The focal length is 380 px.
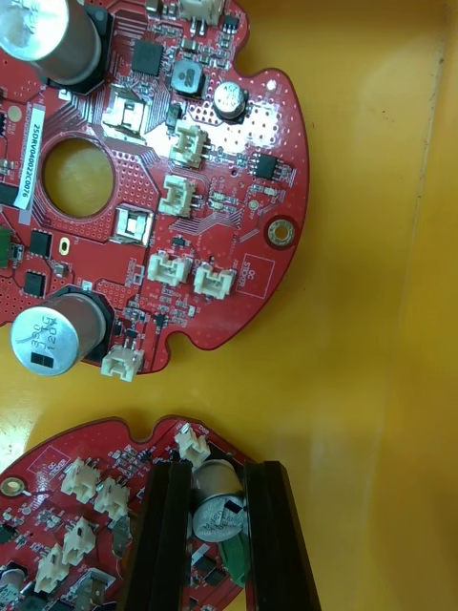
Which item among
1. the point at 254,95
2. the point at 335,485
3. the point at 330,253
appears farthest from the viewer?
the point at 335,485

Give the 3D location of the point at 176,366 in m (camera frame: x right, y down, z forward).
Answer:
(-0.013, 0.020, 0.110)

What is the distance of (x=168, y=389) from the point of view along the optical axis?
11.2 cm

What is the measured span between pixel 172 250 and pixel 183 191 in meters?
0.015

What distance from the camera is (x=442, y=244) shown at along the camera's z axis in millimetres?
92

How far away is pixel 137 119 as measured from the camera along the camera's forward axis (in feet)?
0.275

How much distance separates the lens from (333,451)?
120 millimetres

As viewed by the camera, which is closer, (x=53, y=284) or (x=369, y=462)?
(x=53, y=284)

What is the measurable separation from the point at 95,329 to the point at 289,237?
0.050 m

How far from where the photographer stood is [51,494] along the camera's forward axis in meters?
0.108

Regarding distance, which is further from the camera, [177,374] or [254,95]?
[177,374]

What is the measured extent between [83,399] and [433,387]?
0.098 m

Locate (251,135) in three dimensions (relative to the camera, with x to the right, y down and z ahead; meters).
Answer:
(0.007, -0.035, 0.082)

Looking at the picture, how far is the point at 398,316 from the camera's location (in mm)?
108

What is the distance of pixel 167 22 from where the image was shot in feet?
0.259

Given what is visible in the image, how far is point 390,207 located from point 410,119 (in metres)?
0.022

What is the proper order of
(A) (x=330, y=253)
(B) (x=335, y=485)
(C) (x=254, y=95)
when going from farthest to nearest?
1. (B) (x=335, y=485)
2. (A) (x=330, y=253)
3. (C) (x=254, y=95)

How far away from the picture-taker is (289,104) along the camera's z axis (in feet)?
0.263

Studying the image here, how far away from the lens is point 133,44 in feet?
0.264

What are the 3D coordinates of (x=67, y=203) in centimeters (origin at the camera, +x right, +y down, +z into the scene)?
(-3.9, -2.3, 9.5)

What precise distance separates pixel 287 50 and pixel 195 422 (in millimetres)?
101

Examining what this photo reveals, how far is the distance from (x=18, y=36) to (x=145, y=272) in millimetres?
51
